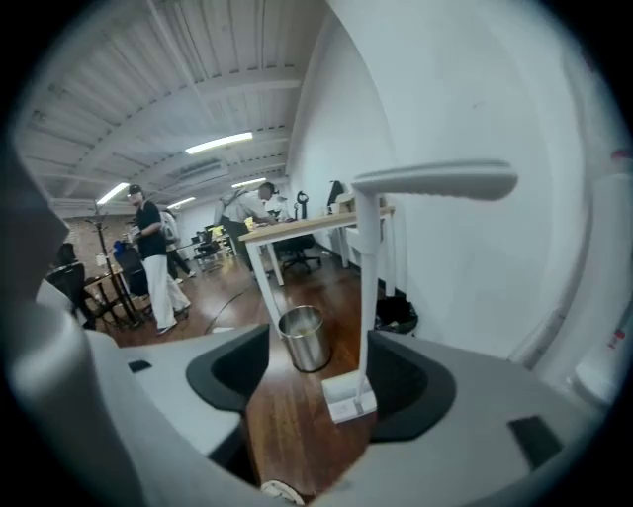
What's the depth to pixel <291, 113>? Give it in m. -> 2.388 meters
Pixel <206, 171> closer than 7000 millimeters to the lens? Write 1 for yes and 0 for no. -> 1
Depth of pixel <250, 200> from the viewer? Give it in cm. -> 184.3 centimeters
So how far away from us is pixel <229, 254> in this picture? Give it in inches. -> 184.2 inches
